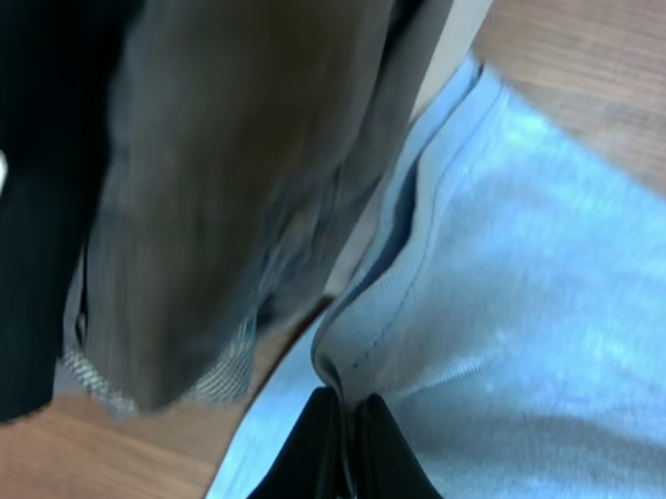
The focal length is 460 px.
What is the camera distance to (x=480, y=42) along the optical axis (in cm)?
16.9

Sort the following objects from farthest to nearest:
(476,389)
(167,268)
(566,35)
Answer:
(476,389), (566,35), (167,268)

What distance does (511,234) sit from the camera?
17.3cm

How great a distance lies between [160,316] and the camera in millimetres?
85

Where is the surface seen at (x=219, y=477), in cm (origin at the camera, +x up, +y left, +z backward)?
(-11.4, 5.7, -23.0)

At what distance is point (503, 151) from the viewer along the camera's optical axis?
0.170 metres

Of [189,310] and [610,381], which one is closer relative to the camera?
[189,310]

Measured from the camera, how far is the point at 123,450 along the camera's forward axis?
23.6 centimetres

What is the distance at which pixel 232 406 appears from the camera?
0.721 feet

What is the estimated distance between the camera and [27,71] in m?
0.073

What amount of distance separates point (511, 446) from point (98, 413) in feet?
0.651

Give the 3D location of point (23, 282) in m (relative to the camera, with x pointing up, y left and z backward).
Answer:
(-0.007, 0.066, -0.100)

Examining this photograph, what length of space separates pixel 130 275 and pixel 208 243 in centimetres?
1.6

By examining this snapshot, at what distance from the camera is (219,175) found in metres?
0.079

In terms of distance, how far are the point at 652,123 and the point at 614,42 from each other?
3.3cm

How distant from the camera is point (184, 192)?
79 millimetres

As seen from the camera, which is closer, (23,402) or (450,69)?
(23,402)

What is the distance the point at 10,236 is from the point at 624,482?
23.1cm

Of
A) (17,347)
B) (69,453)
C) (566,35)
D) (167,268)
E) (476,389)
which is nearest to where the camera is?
(167,268)

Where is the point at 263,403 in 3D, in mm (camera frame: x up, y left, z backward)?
(-72, 32, -214)

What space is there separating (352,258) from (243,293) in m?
0.084

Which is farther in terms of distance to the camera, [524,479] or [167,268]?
[524,479]

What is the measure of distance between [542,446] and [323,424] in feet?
0.500
